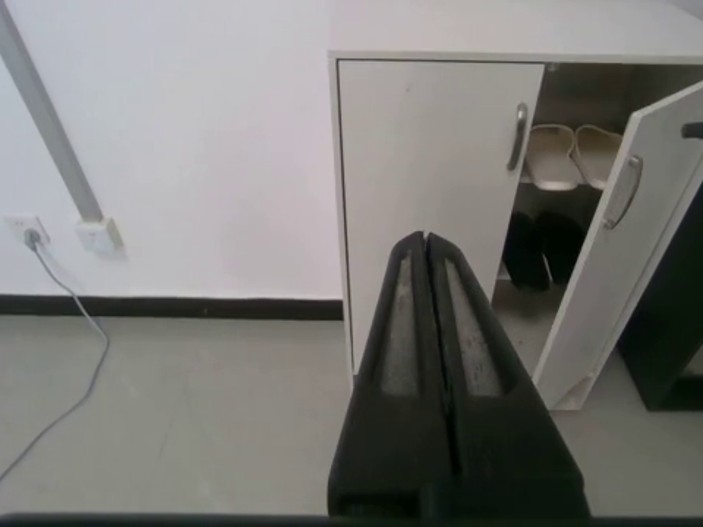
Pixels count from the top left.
Estimate the distance that separates the cabinet at x=535, y=30 and the spot at pixel x=182, y=122. [centimeters]
Answer: 72.7cm
what depth is the cabinet at x=535, y=30 at
[centimeters]
Answer: 68.9cm
what's the real distance the spot at pixel x=382, y=72 to the spot at pixel x=315, y=338
[centimeters]
Answer: 88.4cm
what depth is the spot at pixel x=59, y=365 at
[centimeters]
Answer: 134.6cm
What's the camera depth reading for the spot at pixel x=315, y=338 in centimeters?
Answer: 137.3cm
More than 210cm between the camera and the spot at pixel x=182, y=122?
Answer: no
